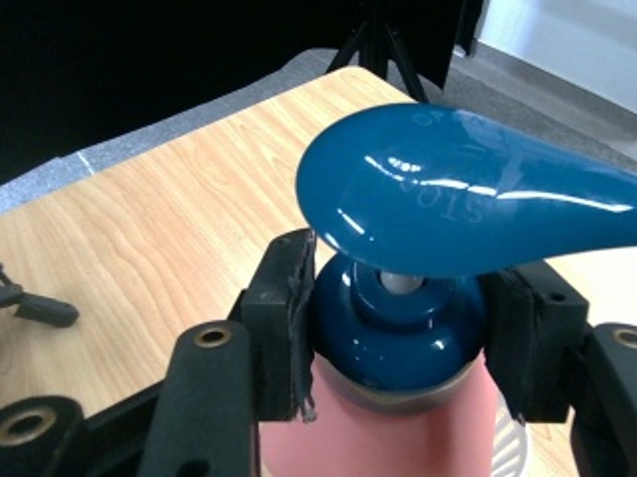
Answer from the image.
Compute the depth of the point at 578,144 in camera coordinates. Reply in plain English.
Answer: I'd estimate 1429 mm.
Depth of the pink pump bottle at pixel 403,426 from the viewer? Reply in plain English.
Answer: About 85 mm.
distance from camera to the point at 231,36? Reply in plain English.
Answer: Looks like 1413 mm.
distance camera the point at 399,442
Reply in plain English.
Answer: Close to 86 mm.
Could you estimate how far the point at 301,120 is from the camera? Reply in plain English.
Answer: 540 mm from the camera.
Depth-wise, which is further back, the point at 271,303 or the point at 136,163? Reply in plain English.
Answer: It's the point at 136,163.
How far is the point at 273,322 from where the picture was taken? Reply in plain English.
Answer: Maybe 75 mm.
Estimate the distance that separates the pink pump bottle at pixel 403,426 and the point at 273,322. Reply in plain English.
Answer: I get 35 mm.
